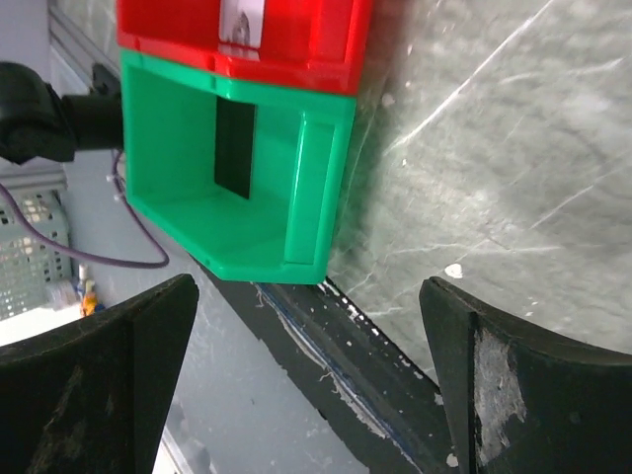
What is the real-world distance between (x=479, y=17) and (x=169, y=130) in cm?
24.1

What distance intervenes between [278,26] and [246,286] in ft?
0.721

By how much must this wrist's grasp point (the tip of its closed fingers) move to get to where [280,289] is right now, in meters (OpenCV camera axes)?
(-0.034, 0.031, 0.188)

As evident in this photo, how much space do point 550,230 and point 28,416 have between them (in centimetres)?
19.9

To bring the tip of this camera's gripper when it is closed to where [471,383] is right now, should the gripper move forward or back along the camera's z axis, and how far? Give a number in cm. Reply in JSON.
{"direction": "back", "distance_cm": 5.2}

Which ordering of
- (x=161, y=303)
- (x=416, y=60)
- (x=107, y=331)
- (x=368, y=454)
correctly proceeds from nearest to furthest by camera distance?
(x=107, y=331), (x=161, y=303), (x=416, y=60), (x=368, y=454)

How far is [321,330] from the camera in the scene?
312mm

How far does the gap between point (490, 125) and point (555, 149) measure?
0.105 ft

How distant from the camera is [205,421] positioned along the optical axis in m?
0.516

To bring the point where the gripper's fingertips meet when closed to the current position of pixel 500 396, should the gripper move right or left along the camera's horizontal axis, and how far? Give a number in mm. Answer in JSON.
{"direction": "right", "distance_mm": 41}

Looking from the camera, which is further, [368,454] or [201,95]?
[201,95]

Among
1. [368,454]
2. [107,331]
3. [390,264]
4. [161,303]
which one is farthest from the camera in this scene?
[368,454]

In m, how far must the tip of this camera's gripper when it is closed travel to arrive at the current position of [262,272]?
0.105

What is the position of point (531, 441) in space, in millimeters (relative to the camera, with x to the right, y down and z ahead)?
(39, 38, 71)

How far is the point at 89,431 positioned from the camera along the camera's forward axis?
0.080 metres

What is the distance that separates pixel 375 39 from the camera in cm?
22.4

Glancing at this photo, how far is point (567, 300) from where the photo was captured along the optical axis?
18.4 cm

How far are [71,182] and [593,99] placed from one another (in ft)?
2.586

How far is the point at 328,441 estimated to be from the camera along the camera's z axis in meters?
0.333

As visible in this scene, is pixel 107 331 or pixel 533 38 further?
pixel 533 38

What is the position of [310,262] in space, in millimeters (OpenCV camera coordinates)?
(-8, 18, 250)

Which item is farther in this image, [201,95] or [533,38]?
[201,95]

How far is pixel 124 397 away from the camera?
9.4 cm

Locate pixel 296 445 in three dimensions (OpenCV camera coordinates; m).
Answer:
(-0.026, 0.203, 0.371)

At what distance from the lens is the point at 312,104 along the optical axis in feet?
0.678

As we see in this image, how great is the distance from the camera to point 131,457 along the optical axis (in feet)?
0.315

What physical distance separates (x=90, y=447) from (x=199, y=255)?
185 millimetres
